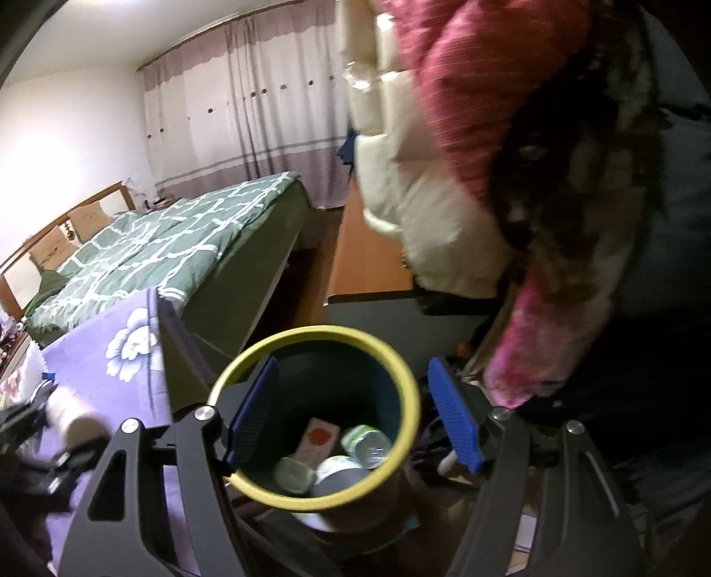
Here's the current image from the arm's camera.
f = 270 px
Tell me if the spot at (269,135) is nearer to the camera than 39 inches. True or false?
false
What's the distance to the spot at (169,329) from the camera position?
18.0 inches
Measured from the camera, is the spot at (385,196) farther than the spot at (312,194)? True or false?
false
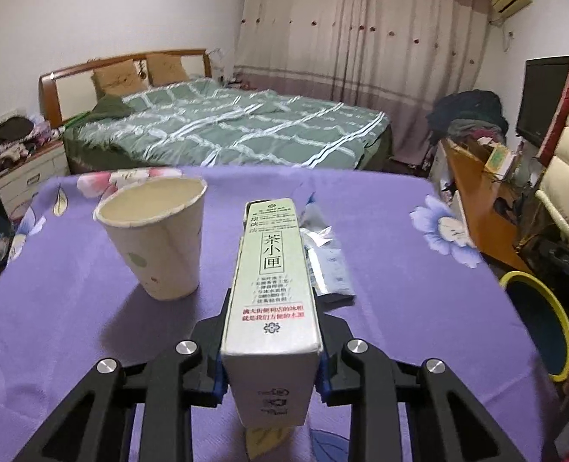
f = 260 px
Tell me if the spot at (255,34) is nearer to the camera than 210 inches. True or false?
true
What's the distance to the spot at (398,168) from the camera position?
102.2 inches
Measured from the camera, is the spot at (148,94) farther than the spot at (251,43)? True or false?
false
